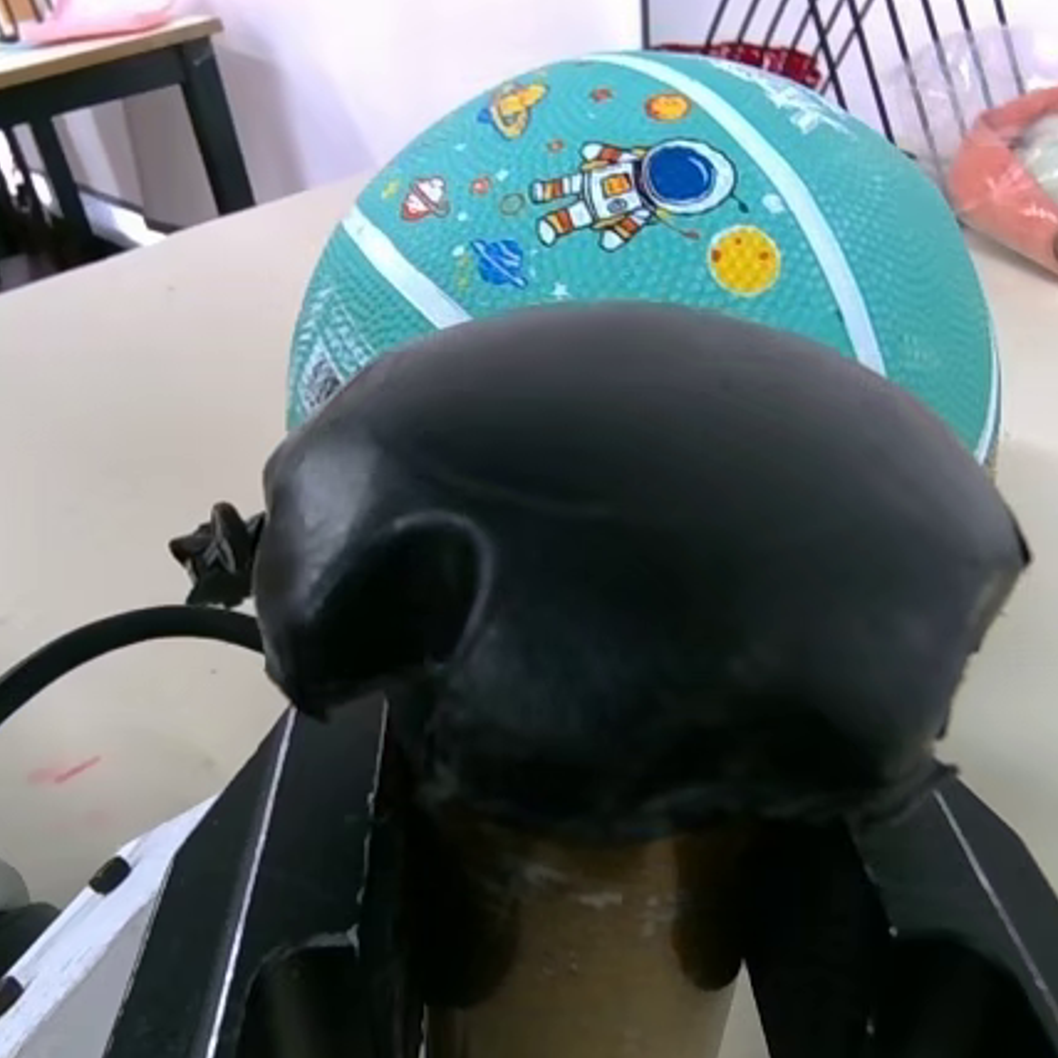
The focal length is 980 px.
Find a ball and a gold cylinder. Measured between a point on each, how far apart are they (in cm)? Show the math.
Ball: at (702, 182), depth ~ 17.1 cm
Gold cylinder: at (581, 960), depth ~ 6.6 cm
Gap across the image ~ 10.2 cm
Depth gap = 17.1 - 6.6 = 10.5 cm
Straight-line distance = sqrt(gap across the image**2 + depth gap**2) = sqrt(10.2**2 + 10.5**2) = 14.6 cm
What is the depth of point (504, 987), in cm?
7.0
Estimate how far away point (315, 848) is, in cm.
6.5
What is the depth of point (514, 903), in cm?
6.4
